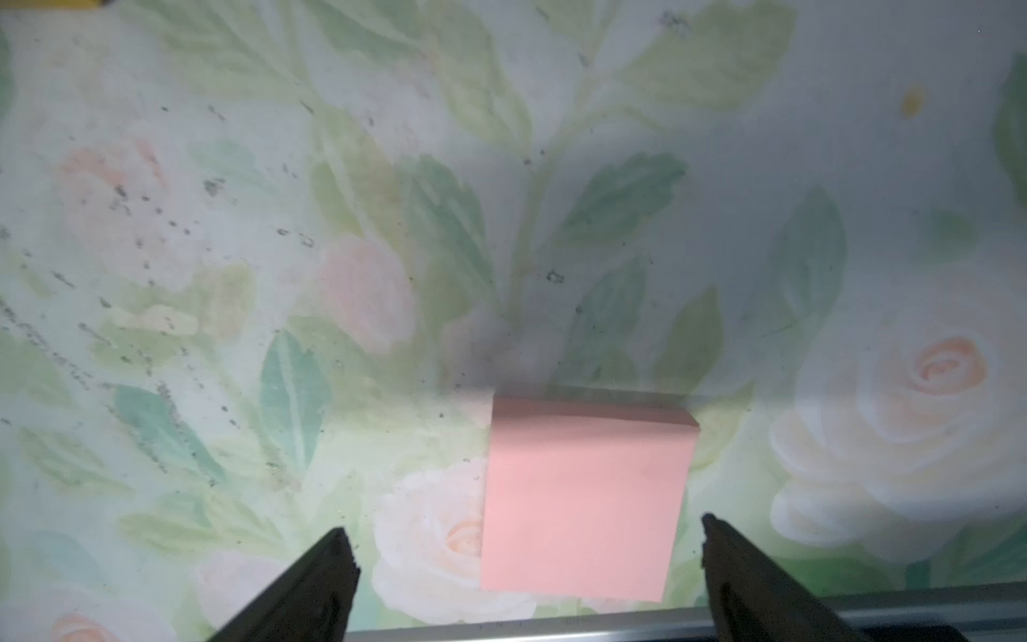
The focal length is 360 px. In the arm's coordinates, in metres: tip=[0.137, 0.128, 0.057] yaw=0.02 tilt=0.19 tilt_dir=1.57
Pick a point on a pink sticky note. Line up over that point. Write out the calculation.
Pink sticky note: pixel (586, 475)
Spot straight below the gripper: (520, 447)
Error right in the image ≈ 0.025 m
Error up in the image ≈ -0.011 m
Image right, in the arm's axes = (cos(yaw), sin(yaw)) = (cos(0.02), sin(0.02)) = (1.000, 0.020)
Image up, in the arm's axes = (-sin(yaw), cos(yaw)) = (-0.020, 1.000)
Move = error right × image right + error up × image up = 0.025 × (1.000, 0.020) + (-0.011) × (-0.020, 1.000) = (0.025, -0.010) m
New position = tip + move = (0.137, 0.128) + (0.025, -0.010) = (0.162, 0.118) m
Distance to move = √(0.025² + (-0.010)²) = 0.027 m
Lined up already (within 0.02 m)? 0.027 ≥ 0.02, so no
